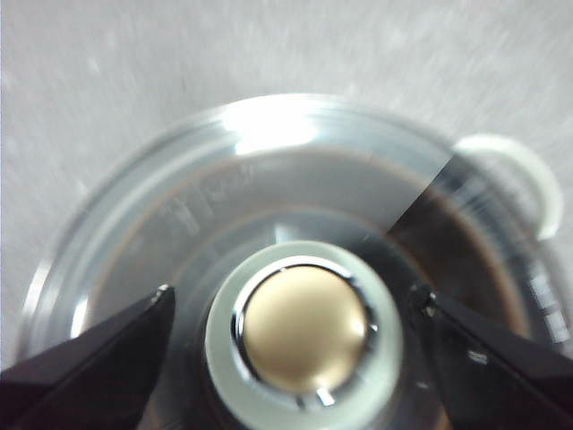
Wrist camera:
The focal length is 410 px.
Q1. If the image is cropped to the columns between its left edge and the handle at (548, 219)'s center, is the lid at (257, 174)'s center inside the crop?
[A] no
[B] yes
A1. B

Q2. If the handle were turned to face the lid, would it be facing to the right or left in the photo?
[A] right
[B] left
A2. B

